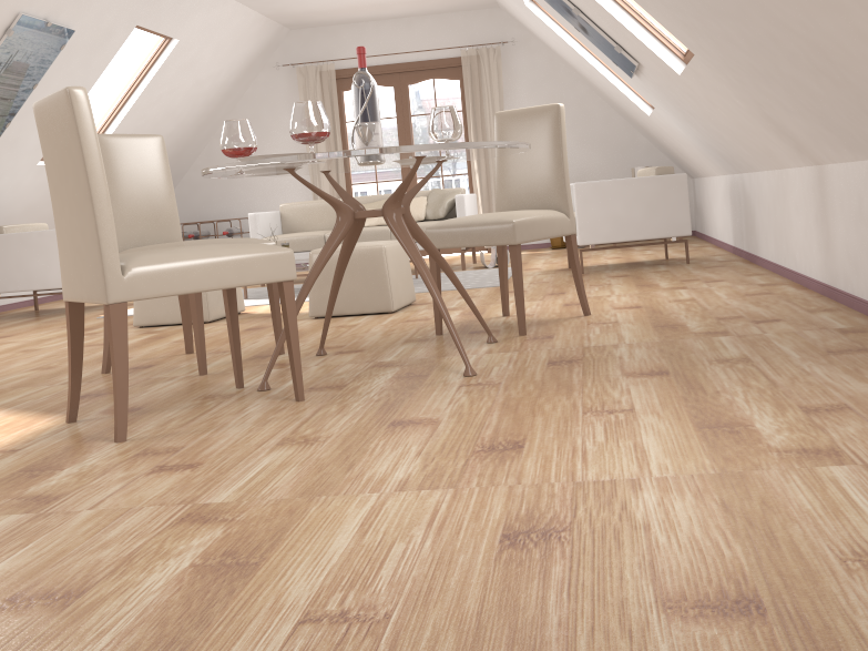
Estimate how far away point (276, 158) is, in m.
3.357
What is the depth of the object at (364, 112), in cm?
364.2
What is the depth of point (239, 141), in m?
3.583
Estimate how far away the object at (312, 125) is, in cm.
326.0
